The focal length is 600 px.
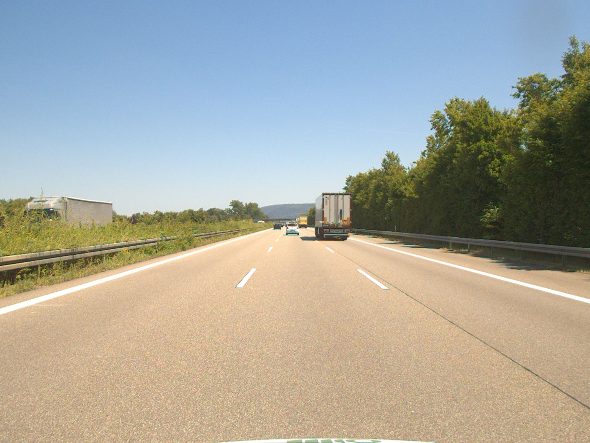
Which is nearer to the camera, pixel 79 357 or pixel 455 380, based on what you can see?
pixel 455 380

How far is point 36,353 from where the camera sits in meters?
6.91

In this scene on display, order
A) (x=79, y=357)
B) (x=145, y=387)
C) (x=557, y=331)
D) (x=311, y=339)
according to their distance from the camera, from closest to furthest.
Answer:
(x=145, y=387)
(x=79, y=357)
(x=311, y=339)
(x=557, y=331)

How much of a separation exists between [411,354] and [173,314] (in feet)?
14.7

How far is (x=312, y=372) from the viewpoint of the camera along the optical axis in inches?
242

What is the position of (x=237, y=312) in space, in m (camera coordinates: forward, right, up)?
(10.28, -0.99, -1.49)

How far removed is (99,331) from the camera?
8.41 meters

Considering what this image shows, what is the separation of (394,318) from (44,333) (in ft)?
17.2

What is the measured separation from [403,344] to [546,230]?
24345mm

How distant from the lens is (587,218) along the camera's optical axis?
82.9 feet

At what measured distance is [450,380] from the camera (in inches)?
228

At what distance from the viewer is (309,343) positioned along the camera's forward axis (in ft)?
24.8

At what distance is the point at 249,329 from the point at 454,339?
9.36 ft

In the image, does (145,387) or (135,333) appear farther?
(135,333)

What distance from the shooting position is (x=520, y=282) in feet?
51.4

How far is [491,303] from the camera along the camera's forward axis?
1159 cm

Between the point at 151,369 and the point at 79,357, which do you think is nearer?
the point at 151,369

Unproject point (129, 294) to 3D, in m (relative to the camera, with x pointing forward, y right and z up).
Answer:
(12.58, -3.47, -1.47)

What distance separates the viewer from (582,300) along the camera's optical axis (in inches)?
473

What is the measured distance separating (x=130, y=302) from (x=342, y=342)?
17.2ft

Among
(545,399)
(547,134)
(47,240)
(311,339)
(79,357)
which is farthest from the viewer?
(547,134)

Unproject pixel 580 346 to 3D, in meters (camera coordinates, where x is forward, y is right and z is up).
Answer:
(7.48, 3.61, -1.51)

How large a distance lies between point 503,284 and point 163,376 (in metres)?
11.3
